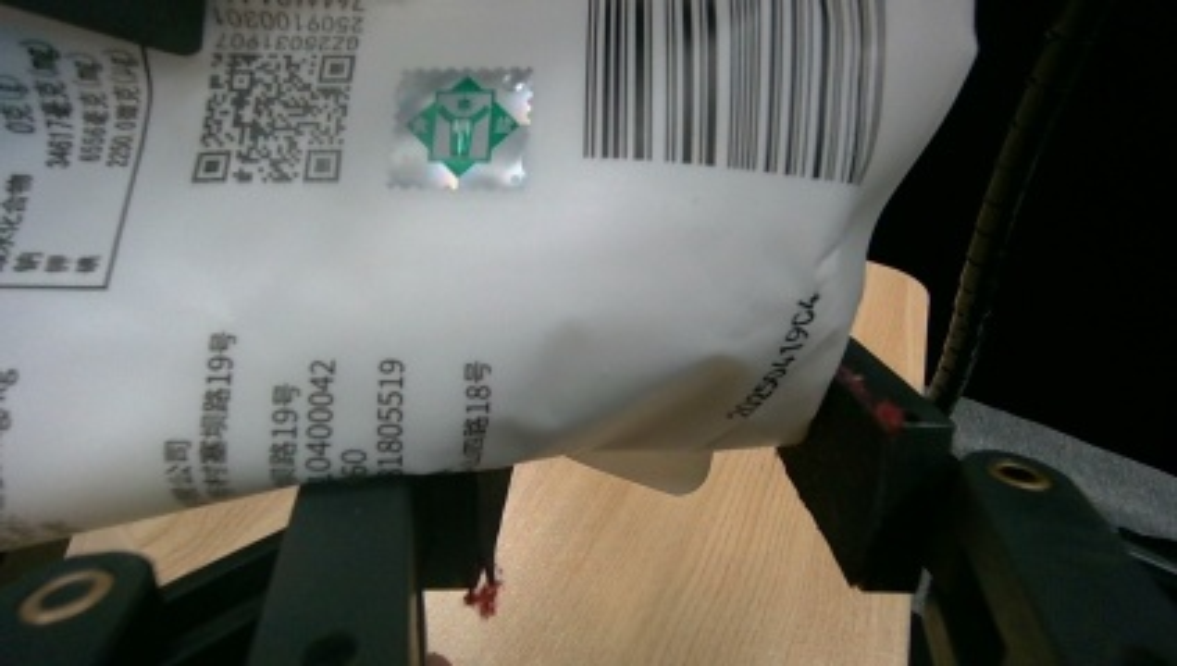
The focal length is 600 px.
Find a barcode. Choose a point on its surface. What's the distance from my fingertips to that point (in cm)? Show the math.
Where the fingertips would meet: at (643, 368), depth ≈ 11.2 cm
Barcode: at (734, 84), depth ≈ 5.7 cm
Ahead = object depth − fingertip depth = 5.7 − 11.2 = -5.5 cm
Right of the fingertips ≈ 0.3 cm
Down from the fingertips ≈ -3.0 cm
Distance = √(ahead² + right² + down²) = √((-5.5)² + 0.3² + (-3.0)²) = 6.3 cm
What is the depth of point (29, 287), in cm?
5.4
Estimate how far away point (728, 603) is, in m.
0.173
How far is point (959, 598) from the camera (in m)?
0.065
